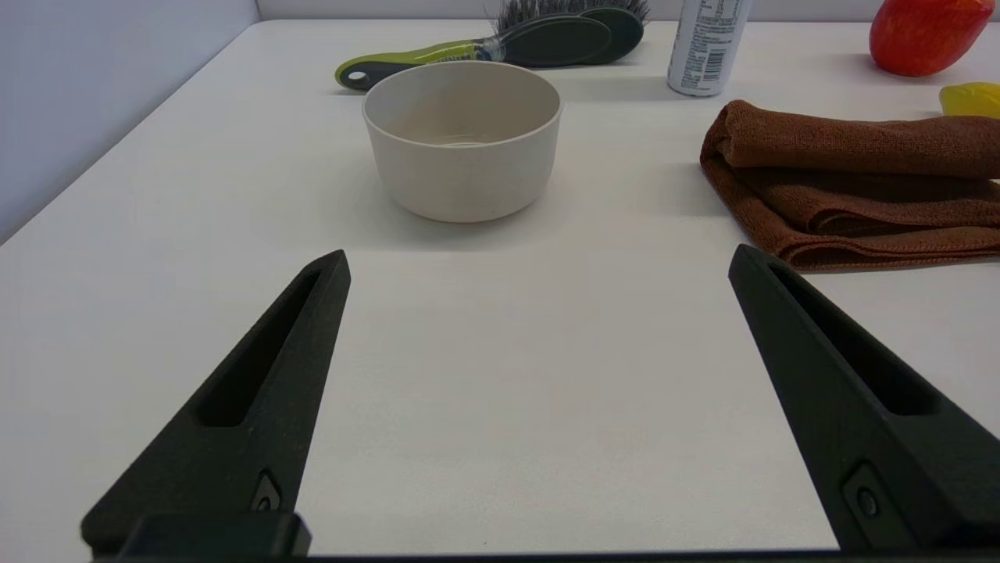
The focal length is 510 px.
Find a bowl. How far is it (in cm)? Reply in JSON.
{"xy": [459, 114], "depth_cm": 34.3}
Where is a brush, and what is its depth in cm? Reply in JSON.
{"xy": [553, 32], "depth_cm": 44.5}
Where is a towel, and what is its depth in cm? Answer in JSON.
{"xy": [852, 194], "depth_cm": 28.3}
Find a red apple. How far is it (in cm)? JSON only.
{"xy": [925, 30], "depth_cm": 42.3}
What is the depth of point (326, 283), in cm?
10.5
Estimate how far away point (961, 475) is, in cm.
6.5
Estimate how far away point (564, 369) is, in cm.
22.0
